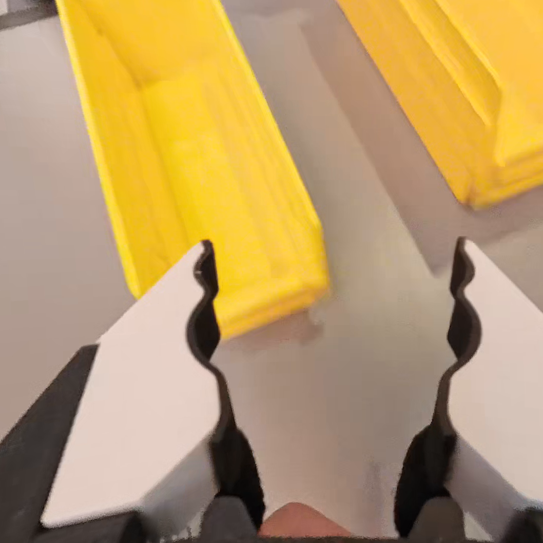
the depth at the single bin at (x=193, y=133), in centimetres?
39.4 centimetres

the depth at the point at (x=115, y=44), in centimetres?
39.4 centimetres

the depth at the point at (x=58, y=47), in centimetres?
46.6 centimetres

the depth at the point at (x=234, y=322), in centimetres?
28.0 centimetres

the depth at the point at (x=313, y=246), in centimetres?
24.4 centimetres

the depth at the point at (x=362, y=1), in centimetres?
36.3 centimetres

